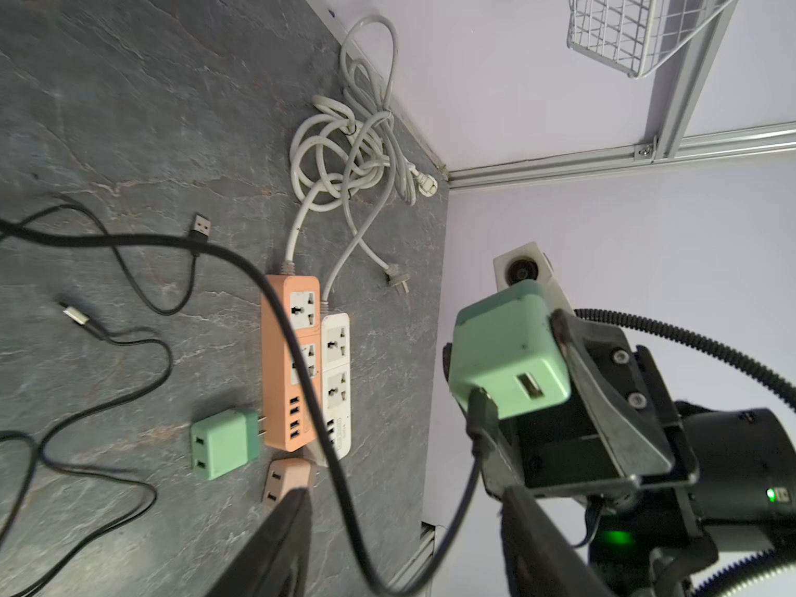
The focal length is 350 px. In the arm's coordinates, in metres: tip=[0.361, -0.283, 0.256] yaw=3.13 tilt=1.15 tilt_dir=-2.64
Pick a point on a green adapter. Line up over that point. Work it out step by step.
Green adapter: at (505, 350)
Where the gripper would land: (37, 402)
Gap right in the image ≈ 0.038 m
Gap up in the image ≈ 0.037 m
Image right, in the arm's axes = (cos(yaw), sin(yaw)) = (cos(3.13), sin(3.13)) = (-1.000, 0.012)
Image up, in the arm's axes = (-sin(yaw), cos(yaw)) = (-0.012, -1.000)
Move = gap right · image right + gap up · image up = 0.038 · (-1.000, 0.012) + 0.037 · (-0.012, -1.000) = (-0.038, -0.037) m
Target = tip + move = (0.361, -0.283) + (-0.038, -0.037) = (0.323, -0.320) m
Distance to move = √((-0.038)² + (-0.037)²) = 0.053 m
Lined up to begin with (within 0.02 m)? 0.053 ≥ 0.02, so no
